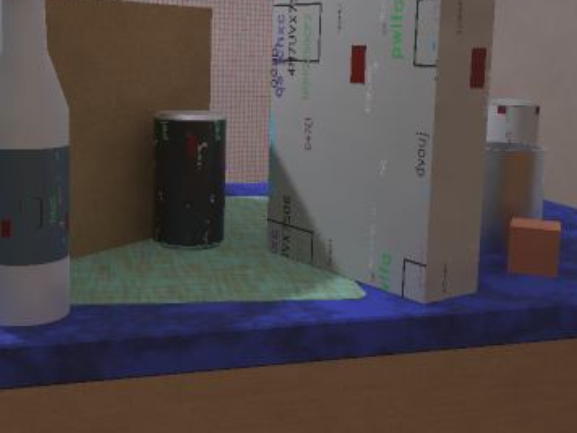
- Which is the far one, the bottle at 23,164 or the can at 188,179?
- the can
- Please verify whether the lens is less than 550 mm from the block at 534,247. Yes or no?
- no
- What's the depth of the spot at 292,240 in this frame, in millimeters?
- 732 mm
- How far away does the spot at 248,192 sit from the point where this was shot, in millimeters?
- 1070 mm
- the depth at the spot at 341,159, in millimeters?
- 673 mm
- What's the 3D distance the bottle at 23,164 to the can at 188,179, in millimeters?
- 232 mm
